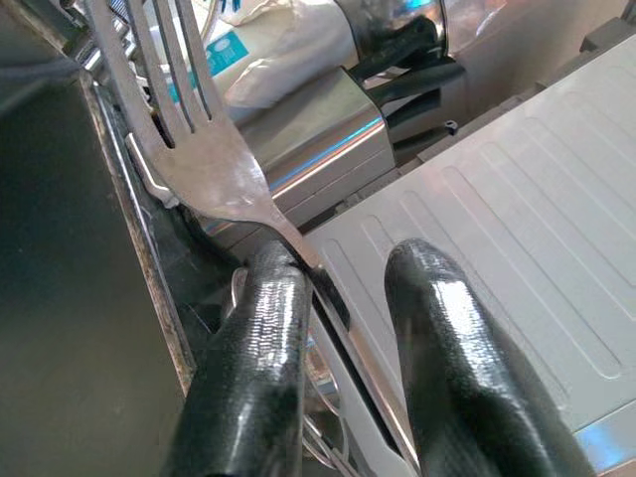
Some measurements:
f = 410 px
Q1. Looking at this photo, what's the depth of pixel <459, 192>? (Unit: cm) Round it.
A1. 65 cm

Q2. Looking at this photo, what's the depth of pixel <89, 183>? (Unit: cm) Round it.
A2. 32 cm

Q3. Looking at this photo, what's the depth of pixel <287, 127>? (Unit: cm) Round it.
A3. 41 cm

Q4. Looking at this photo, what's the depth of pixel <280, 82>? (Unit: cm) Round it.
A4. 42 cm

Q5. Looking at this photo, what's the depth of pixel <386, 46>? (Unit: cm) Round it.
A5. 42 cm

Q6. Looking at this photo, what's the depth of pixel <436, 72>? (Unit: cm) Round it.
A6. 41 cm

